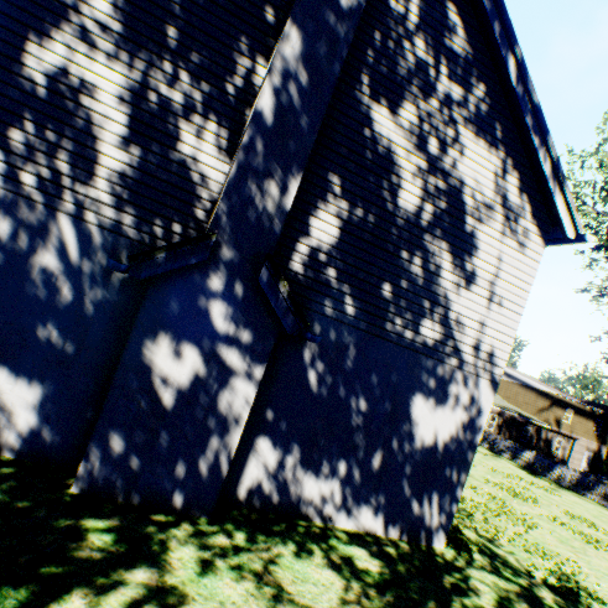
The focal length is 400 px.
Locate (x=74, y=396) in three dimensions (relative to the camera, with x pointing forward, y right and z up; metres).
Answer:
(5.57, -3.38, -1.37)

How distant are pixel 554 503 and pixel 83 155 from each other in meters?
22.2

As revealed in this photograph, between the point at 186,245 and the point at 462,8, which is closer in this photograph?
the point at 186,245

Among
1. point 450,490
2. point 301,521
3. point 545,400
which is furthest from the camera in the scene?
point 545,400

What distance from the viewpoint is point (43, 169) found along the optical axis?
532cm

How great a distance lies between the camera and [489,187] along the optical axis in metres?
8.13

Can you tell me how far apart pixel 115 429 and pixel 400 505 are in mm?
5541

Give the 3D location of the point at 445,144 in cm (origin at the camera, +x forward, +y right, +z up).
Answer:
(770, 261, 298)

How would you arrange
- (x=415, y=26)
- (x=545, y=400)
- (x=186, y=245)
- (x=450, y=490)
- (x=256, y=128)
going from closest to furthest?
(x=186, y=245), (x=256, y=128), (x=415, y=26), (x=450, y=490), (x=545, y=400)

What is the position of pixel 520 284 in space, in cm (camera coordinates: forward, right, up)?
(854, 444, 39)

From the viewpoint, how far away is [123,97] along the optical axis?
565cm

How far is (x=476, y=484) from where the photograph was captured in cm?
1591

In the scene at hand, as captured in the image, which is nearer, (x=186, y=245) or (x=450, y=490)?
(x=186, y=245)

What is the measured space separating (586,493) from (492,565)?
21.4m

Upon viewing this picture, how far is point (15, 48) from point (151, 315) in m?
4.00

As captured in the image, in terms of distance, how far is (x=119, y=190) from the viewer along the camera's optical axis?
18.7 feet

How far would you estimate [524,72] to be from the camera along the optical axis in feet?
25.1

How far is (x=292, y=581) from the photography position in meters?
5.07

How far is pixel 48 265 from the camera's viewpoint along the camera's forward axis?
5383 millimetres

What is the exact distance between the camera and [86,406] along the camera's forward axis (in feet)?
18.5

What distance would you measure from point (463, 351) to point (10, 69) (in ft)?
28.6

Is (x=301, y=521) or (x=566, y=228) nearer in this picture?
(x=301, y=521)

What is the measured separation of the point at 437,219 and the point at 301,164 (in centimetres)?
309
